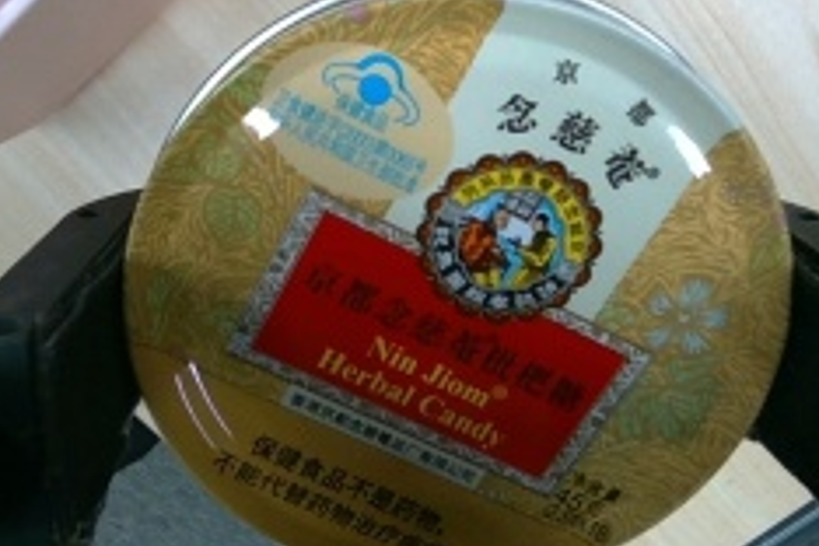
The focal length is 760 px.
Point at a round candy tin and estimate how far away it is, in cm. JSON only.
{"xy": [456, 281], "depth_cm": 6.9}
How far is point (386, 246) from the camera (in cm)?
6.8
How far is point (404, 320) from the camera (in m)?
0.070
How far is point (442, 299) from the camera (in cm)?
7.0
